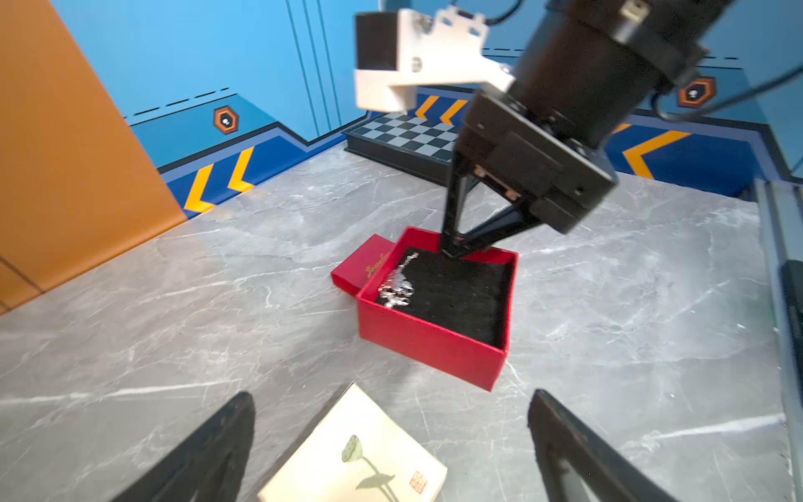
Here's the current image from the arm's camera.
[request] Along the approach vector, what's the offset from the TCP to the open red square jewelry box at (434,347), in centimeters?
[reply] 5.2
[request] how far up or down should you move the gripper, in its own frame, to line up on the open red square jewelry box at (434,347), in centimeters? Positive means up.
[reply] -2.9
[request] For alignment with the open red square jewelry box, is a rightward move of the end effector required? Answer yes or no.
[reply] yes
